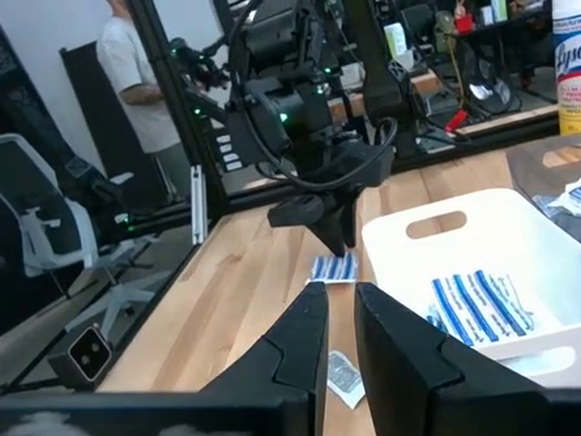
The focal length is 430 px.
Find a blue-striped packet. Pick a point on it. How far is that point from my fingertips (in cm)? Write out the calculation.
Where the fingertips would meet: at (350, 306), depth ~ 10.9 cm
Blue-striped packet: at (332, 269), depth ~ 50.4 cm
Forward = object depth - fingertip depth = 50.4 - 10.9 = 39.5 cm
Right of the fingertips ~ 1.7 cm
Down from the fingertips ~ 2.4 cm
Distance = sqrt(forward**2 + right**2 + down**2) = sqrt(39.5**2 + 1.7**2 + 2.4**2) = 39.6 cm
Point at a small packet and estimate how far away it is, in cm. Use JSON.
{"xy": [344, 373], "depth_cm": 34.3}
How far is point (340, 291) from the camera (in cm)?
46.0
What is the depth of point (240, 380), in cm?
6.1
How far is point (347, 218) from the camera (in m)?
0.525
